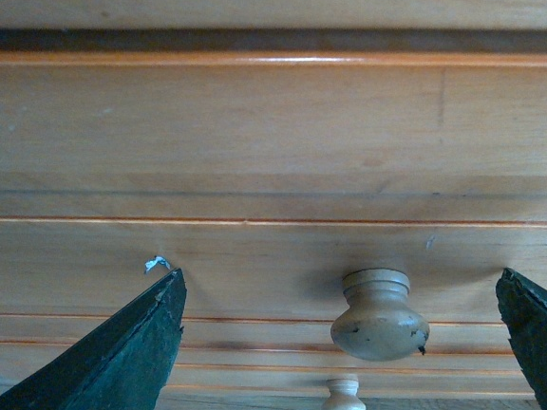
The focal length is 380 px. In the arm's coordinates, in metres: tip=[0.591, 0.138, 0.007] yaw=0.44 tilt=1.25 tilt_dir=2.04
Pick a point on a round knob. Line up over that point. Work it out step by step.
Round knob: at (379, 313)
Spot straight below the gripper: (334, 277)
Gap right in the picture ≈ 0.011 m
Gap up in the picture ≈ -0.010 m
Picture right, in the arm's axes = (cos(yaw), sin(yaw)) = (cos(0.44), sin(0.44)) = (0.905, 0.426)
Picture up, in the arm's axes = (-sin(yaw), cos(yaw)) = (-0.426, 0.905)
Move = gap right × picture right + gap up × picture up = 0.011 × (0.905, 0.426) + (-0.010) × (-0.426, 0.905) = (0.014, -0.004) m
Goal = tip + move = (0.591, 0.138) + (0.014, -0.004) = (0.605, 0.134) m
Length of the move = √(0.014² + (-0.004)²) = 0.015 m
Lined up already (within 0.02 m)? 0.015 < 0.02, so yes
